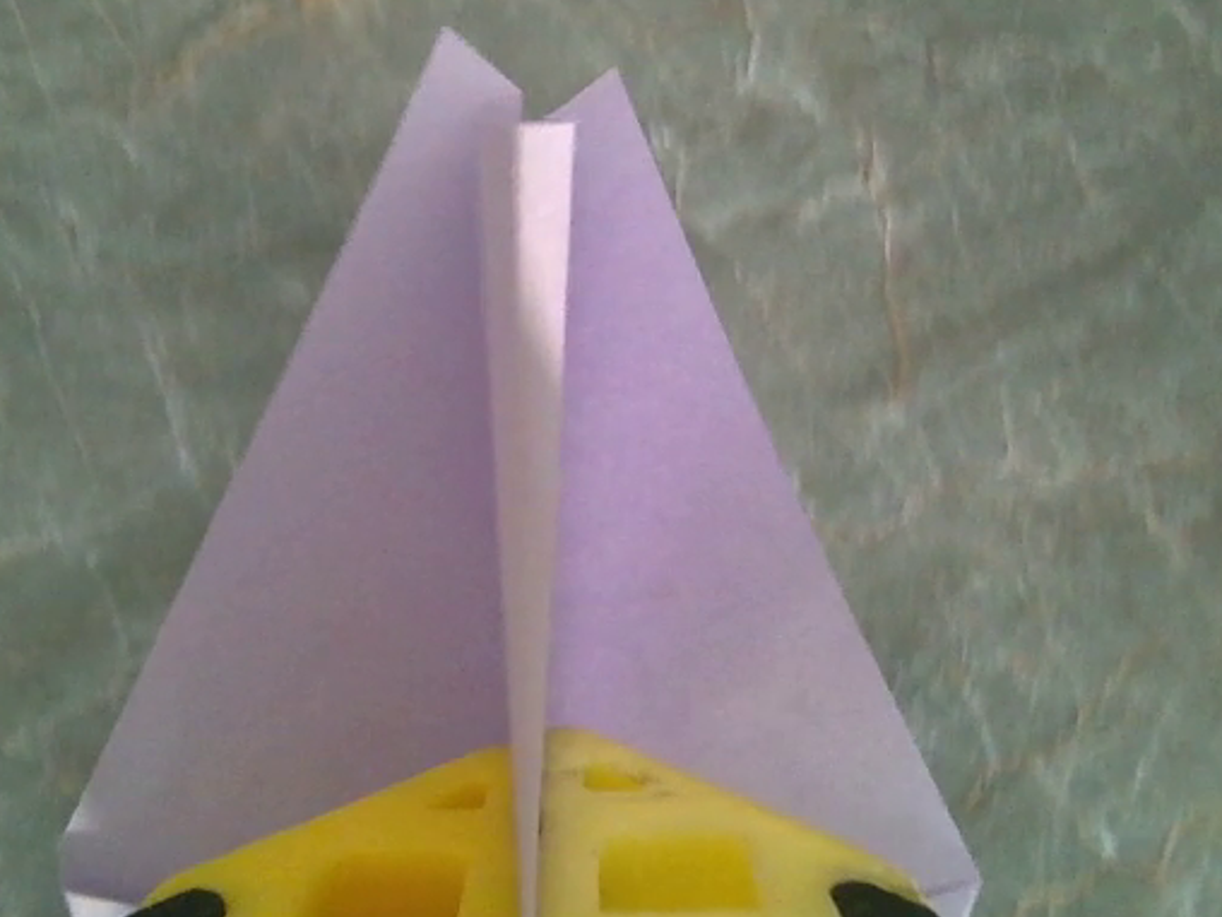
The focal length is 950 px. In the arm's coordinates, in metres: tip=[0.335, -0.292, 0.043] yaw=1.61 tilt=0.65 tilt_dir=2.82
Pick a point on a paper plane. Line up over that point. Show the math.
Paper plane: pixel (362, 552)
Spot straight below the gripper: (483, 736)
Offset right in the picture ≈ -0.017 m
Offset up in the picture ≈ 0.023 m
Picture right, in the arm's axes = (cos(yaw), sin(yaw)) = (cos(1.61), sin(1.61)) = (-0.039, 0.999)
Picture up, in the arm's axes = (-sin(yaw), cos(yaw)) = (-0.999, -0.039)
Move = offset right * picture right + offset up * picture up = -0.017 * (-0.039, 0.999) + 0.023 * (-0.999, -0.039) = (-0.022, -0.018) m
Target = tip + move = (0.335, -0.292) + (-0.022, -0.018) = (0.313, -0.310) m
Length of the move = sqrt((-0.022)^2 + (-0.018)^2) = 0.028 m
Lined up before moving (within 0.02 m)? 0.028 >= 0.02, so no
